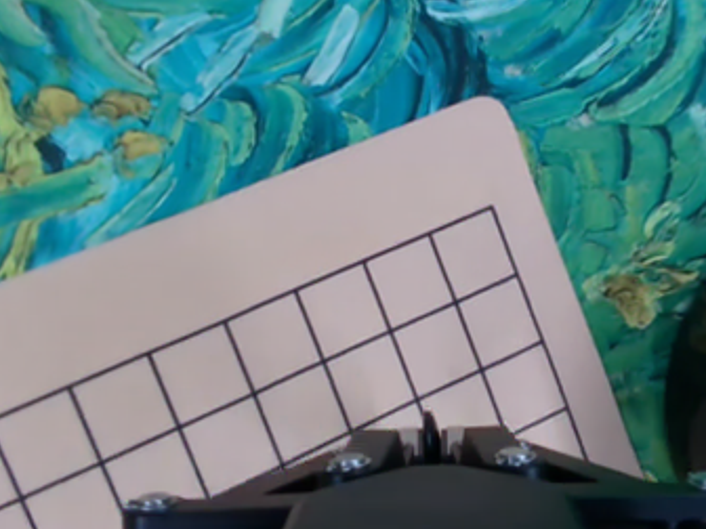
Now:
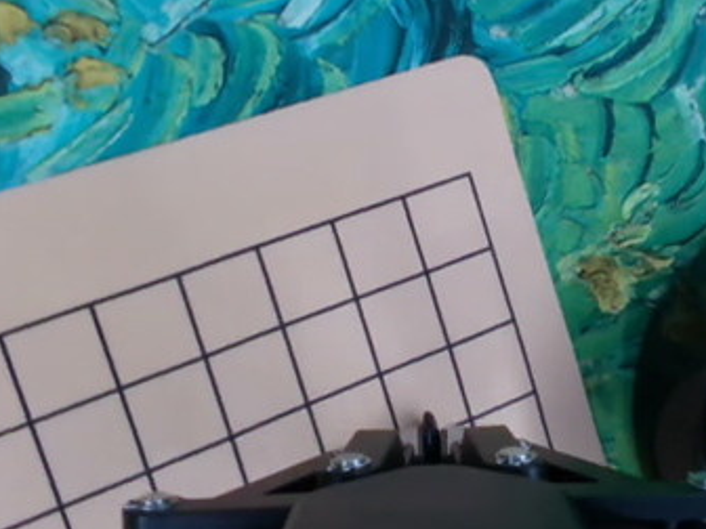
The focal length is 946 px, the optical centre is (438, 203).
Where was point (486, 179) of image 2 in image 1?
[508, 210]
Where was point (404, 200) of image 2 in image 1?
[430, 236]
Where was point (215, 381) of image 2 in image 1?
[264, 415]
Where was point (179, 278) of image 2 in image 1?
[226, 323]
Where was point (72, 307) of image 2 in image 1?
[132, 357]
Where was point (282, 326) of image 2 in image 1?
[323, 361]
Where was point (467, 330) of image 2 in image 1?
[498, 354]
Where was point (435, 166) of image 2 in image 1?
[458, 202]
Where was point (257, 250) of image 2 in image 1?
[296, 293]
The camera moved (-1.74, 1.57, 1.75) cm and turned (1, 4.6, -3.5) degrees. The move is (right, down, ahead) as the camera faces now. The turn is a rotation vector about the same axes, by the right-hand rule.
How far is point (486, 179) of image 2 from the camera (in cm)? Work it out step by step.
In image 1: (508, 210)
Lens distortion: small
Corrected for the turn = (508, 210) rotated by (-1, -4.6, 3.5) degrees = (431, 228)
Shift in x = 431 - 486 = -55 px
Pixels from centre = 431 - 438 = -7 px
Depth = (focal length * move right - pixels from centre * move ahead) / shift = (946 * (-1.74) - (-7) * 1.75) / (-55) = (-1646.04 - (-12.25)) / (-55) = -1633.79 / (-55) = 29.7 cm
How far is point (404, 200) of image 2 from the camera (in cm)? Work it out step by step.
In image 1: (430, 236)
Lens distortion: small
Corrected for the turn = (430, 236) rotated by (-1, -4.6, 3.5) degrees = (351, 250)
Shift in x = 351 - 404 = -53 px
Pixels from centre = 351 - 438 = -87 px
Depth = (focal length * move right - pixels from centre * move ahead) / shift = (946 * (-1.74) - (-87) * 1.75) / (-53) = (-1646.04 - (-152.25)) / (-53) = -1493.79 / (-53) = 28.2 cm
